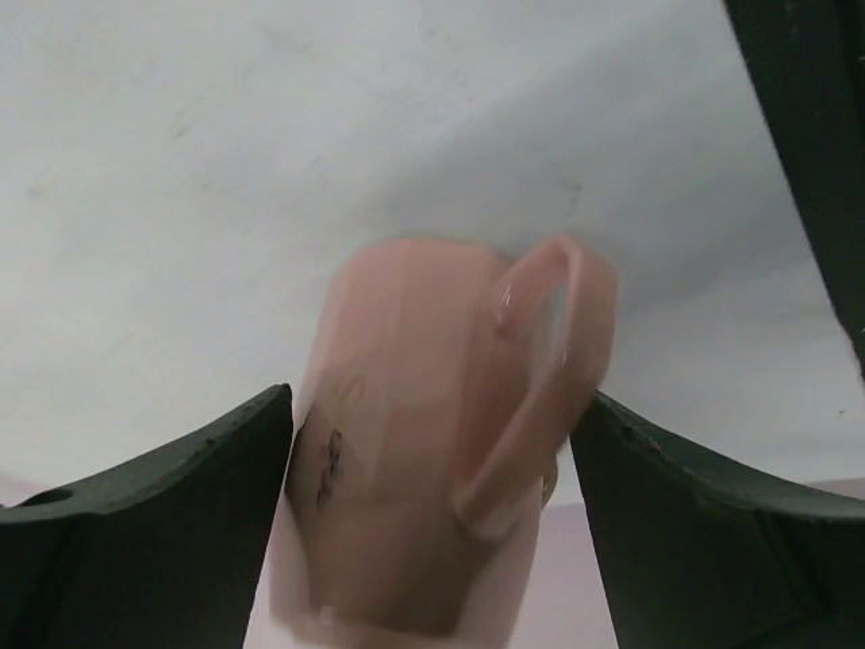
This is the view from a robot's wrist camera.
> Estimate the distance from the fingertips to the mug at <439, 402>. Reply in plain English.
0.8 inches in a straight line.
> Estimate the distance from the fingertips to the handle at <491, 496>. Reply in plain English.
1.5 inches in a straight line.
